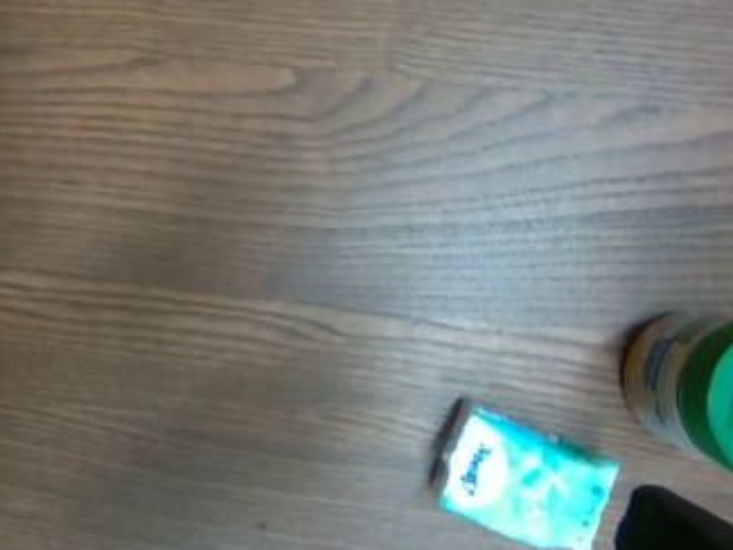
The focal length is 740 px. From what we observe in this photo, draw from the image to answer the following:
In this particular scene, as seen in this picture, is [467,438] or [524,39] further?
[524,39]

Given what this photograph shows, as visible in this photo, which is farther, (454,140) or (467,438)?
(454,140)

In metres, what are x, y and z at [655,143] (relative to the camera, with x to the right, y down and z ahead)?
(0.145, -0.067, 0.392)

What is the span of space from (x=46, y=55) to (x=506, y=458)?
31.4 cm

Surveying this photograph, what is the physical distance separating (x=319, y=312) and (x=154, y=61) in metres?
0.159

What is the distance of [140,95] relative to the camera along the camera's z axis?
377 mm

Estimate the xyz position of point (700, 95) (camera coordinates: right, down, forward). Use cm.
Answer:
(16.8, -9.1, 39.4)

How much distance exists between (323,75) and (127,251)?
0.456ft

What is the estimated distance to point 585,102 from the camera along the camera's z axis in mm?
390

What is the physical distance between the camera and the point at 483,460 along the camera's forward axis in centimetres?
35.9

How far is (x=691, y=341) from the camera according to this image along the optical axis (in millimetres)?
332

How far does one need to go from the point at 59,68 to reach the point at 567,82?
0.878 ft

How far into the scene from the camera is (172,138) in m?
0.378

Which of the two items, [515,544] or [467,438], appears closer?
[467,438]

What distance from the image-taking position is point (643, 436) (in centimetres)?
39.1

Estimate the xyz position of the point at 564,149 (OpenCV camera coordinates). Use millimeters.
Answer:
(100, -64, 389)

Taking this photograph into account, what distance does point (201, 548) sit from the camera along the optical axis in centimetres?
37.8

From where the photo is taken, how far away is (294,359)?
0.381 meters

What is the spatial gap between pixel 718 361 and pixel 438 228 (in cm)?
14.0

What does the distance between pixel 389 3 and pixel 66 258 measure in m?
0.217

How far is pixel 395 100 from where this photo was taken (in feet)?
1.262
